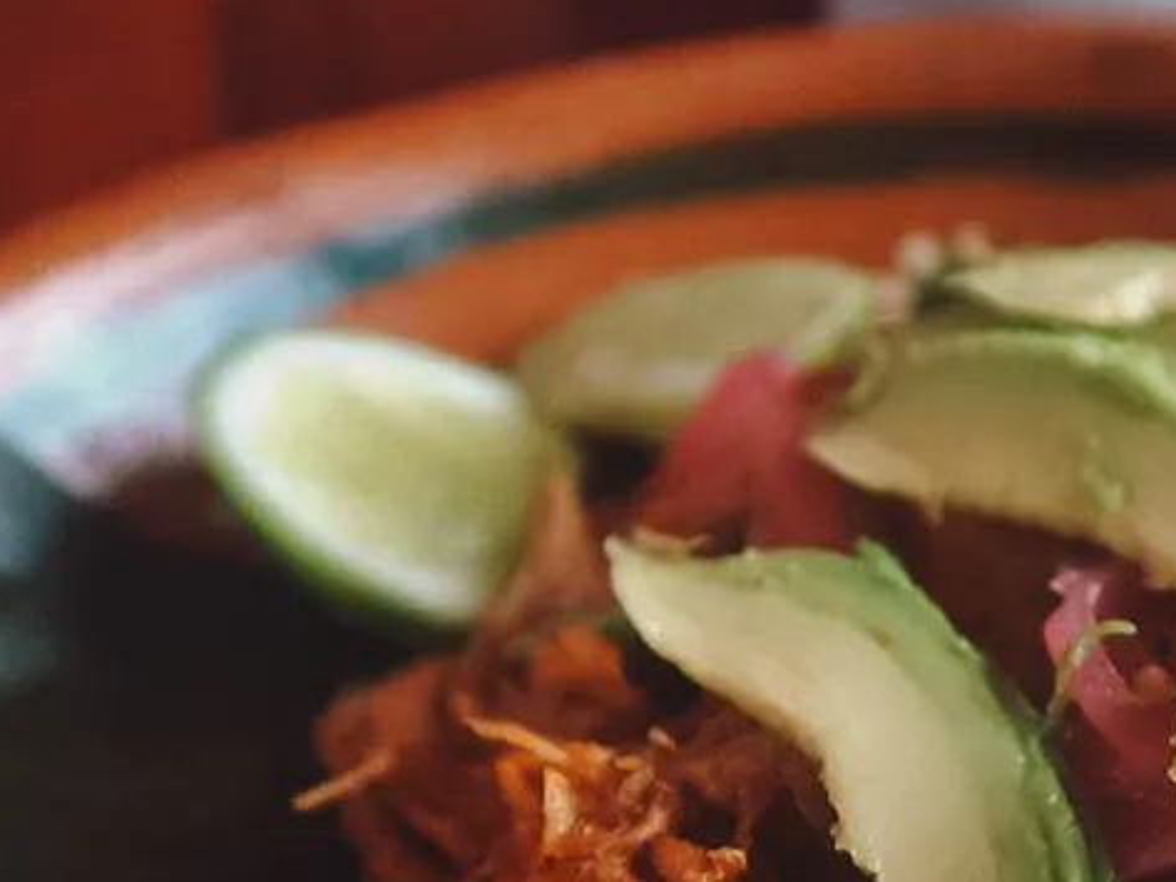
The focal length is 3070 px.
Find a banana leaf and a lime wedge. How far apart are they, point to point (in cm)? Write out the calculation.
Banana leaf: pixel (167, 823), depth ≈ 25.9 cm
Lime wedge: pixel (379, 468), depth ≈ 27.7 cm
Difference in the image plane ≈ 3.5 cm
Depth difference = 27.7 − 25.9 = 1.8 cm
Total distance = √(difference in the image plane² + depth difference²) = √(3.5² + 1.8²) = 3.9 cm
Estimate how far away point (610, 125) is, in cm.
31.4
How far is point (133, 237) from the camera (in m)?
0.287
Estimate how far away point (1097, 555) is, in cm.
23.0
